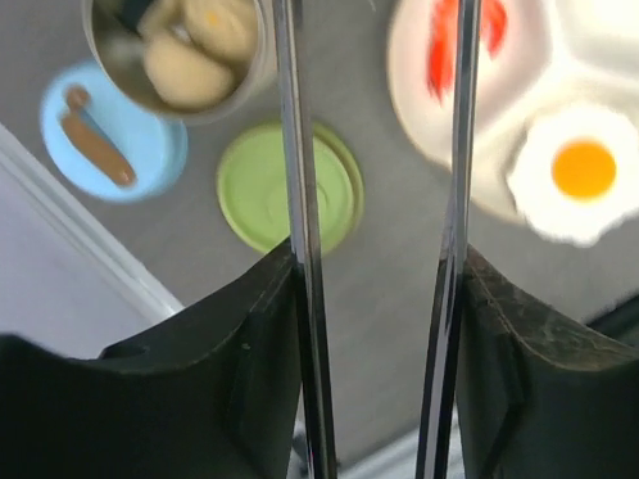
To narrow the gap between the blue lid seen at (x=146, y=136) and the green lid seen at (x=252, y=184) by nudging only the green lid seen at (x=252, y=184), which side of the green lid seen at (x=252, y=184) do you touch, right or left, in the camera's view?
Right.
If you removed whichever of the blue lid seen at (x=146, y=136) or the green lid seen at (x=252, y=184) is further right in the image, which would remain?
The blue lid.
